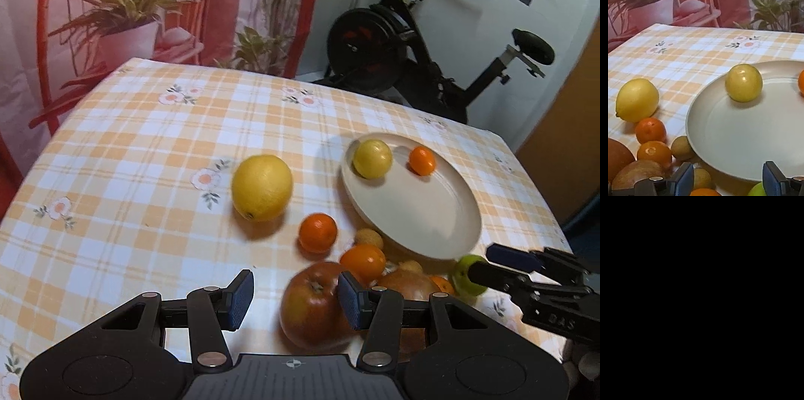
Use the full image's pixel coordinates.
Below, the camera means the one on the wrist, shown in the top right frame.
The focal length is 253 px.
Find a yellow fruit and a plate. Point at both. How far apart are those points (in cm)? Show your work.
Yellow fruit: at (743, 82), depth ≈ 29.9 cm
Plate: at (774, 129), depth ≈ 27.5 cm
Offset across the image ≈ 6.2 cm
Depth offset = 29.9 - 27.5 = 2.4 cm
Total distance = √(offset across the image² + depth offset²) = √(6.2² + 2.4²) = 6.6 cm
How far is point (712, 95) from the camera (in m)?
0.322
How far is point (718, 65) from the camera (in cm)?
41.6
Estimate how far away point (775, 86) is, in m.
0.330
